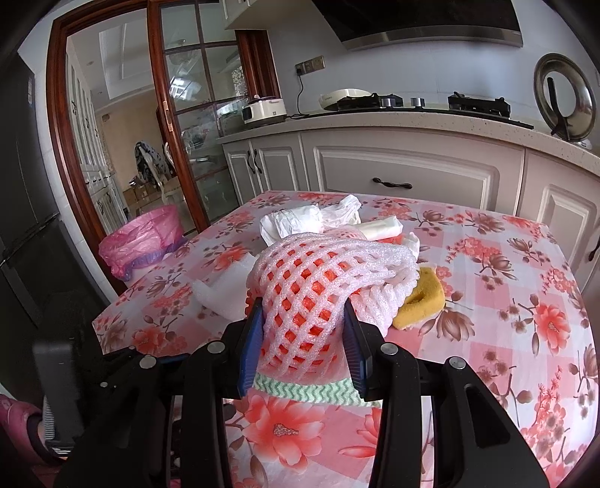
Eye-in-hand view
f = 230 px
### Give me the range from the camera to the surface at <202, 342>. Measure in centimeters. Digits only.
25.5

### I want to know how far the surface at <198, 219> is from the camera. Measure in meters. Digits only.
1.495

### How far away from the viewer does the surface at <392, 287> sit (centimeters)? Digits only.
12.2

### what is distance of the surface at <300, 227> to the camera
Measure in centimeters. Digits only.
30.0

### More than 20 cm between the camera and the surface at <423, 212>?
Yes.

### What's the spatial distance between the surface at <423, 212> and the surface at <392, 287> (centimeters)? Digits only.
37.2

